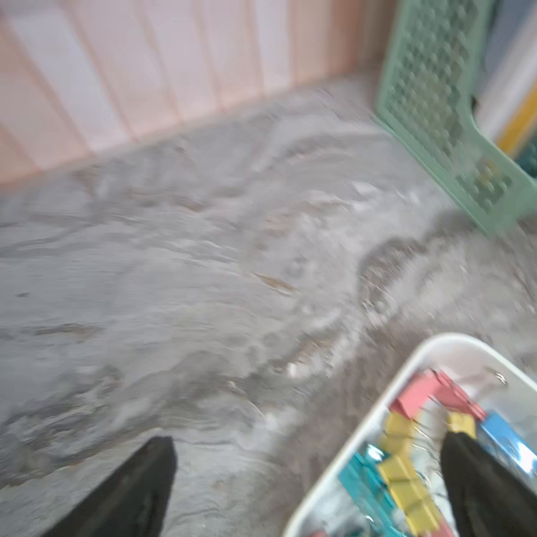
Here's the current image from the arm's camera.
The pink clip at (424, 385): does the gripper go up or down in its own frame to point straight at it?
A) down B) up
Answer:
A
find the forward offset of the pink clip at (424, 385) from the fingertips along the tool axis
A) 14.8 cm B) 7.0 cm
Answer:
A
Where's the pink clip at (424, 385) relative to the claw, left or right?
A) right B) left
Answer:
A
